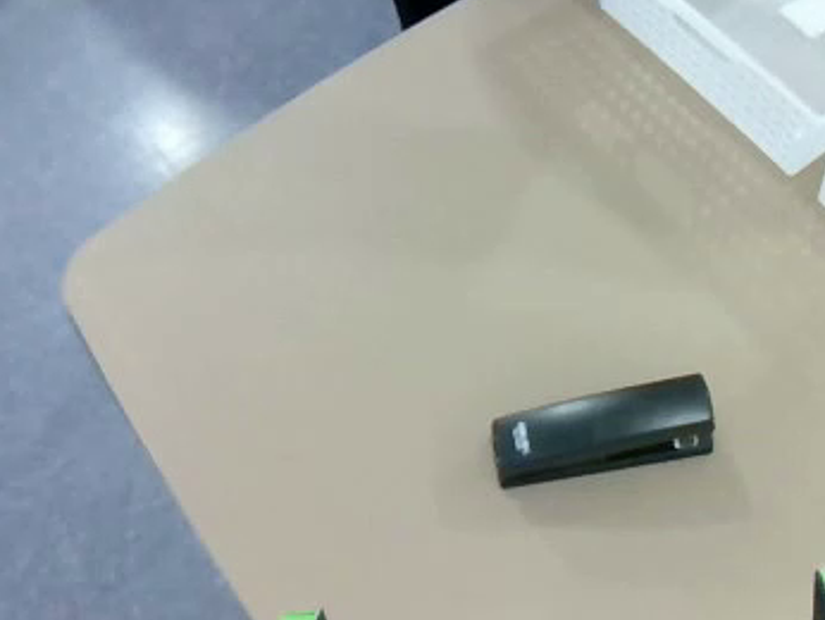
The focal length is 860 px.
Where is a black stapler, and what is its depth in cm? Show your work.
Pixel: (652, 423)
Edges: (493, 449), (712, 412)
Apparent span = √((712 - 493)² + (449 - 412)²) = 222 px
True span ≈ 11.3 cm
Distance = focal length · true span / apparent span = 860 · 11.3 / 222 = 43.8 cm
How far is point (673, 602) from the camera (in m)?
0.444
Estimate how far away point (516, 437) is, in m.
0.441
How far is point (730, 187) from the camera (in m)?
0.538
